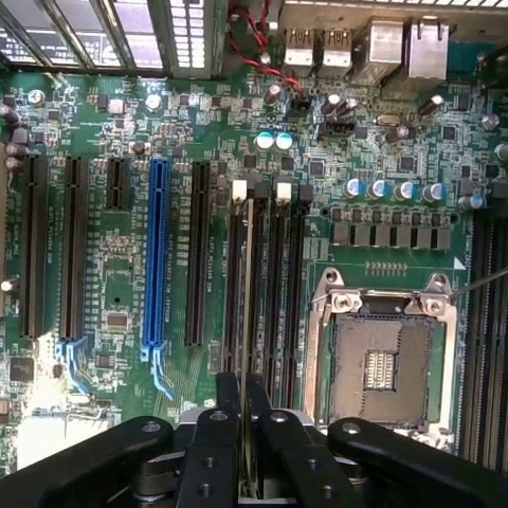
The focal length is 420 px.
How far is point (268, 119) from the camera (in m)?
0.208
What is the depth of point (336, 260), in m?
0.210
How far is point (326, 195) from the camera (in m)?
0.210
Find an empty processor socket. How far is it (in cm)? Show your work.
Pixel: (382, 359)
Endpoints: (306, 352), (454, 361)
Apparent span = √((454 - 306)² + (361 - 352)²) = 148 px
Real span ≈ 7.7 cm
Depth = focal length · real span / apparent span = 420 · 7.7 / 148 = 21.9 cm
